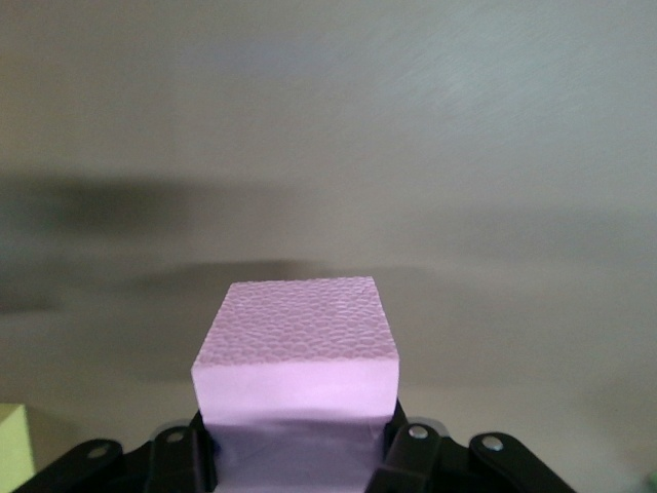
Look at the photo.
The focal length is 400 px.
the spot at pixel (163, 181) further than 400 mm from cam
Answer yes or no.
No.
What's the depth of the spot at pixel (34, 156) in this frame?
About 202 mm.
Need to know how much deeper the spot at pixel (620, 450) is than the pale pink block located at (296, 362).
About 166 mm.
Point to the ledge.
No ledge visible.
